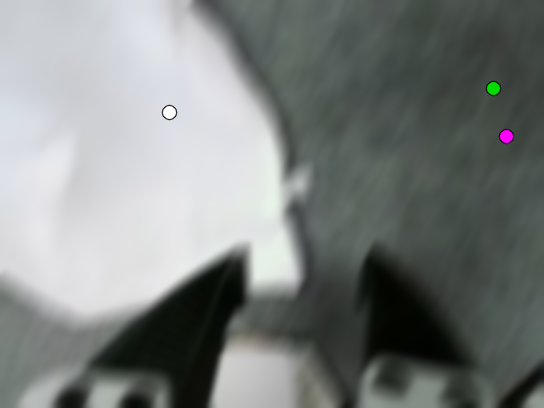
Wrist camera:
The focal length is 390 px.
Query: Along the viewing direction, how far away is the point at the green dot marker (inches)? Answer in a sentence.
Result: Looking through the camera, the point at the green dot marker is about 7.5 inches away.
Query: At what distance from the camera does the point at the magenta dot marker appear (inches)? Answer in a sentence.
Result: Seen from the camera, the point at the magenta dot marker lies at a depth of 7.8 inches.
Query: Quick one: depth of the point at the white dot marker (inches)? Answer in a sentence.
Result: The point at the white dot marker is at a depth of 7.8 inches.
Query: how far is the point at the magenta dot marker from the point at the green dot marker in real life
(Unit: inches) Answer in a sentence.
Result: A string stretched from the point at the green dot marker to the point at the magenta dot marker would measure 1.0 inches.
